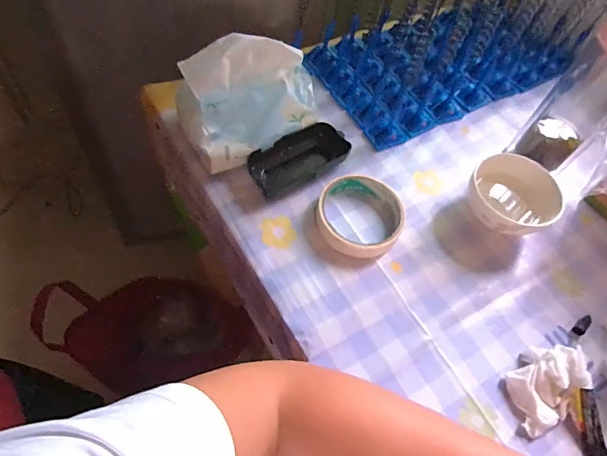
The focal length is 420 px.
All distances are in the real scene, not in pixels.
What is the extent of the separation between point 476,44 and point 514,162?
0.246 m

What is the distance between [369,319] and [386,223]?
0.354 ft

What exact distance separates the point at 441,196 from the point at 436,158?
0.054m

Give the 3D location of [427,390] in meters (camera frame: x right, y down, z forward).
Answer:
(0.102, 0.134, 0.354)

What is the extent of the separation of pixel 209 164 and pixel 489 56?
0.405 metres

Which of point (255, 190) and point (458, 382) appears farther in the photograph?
point (255, 190)

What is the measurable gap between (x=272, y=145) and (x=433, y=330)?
237mm

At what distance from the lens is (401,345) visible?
1.219 feet

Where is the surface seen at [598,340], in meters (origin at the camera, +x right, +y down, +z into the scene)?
(0.266, 0.101, 0.393)

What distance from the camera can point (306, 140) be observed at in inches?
17.74

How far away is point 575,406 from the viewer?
0.350m

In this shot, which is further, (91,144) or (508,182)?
(91,144)

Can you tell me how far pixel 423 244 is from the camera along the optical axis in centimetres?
42.7

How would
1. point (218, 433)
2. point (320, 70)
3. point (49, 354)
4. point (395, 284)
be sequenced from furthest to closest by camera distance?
point (49, 354) → point (320, 70) → point (395, 284) → point (218, 433)

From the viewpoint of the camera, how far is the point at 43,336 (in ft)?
2.635

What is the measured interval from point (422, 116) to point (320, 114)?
0.124 m

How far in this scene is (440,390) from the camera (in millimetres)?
356

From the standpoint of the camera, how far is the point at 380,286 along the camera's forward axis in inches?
15.60

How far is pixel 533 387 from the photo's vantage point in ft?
1.153

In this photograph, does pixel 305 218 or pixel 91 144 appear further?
pixel 91 144

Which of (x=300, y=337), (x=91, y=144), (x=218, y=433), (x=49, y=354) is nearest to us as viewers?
(x=218, y=433)

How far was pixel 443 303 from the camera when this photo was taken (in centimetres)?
39.7

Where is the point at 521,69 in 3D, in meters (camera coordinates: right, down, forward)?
(0.291, -0.212, 0.571)
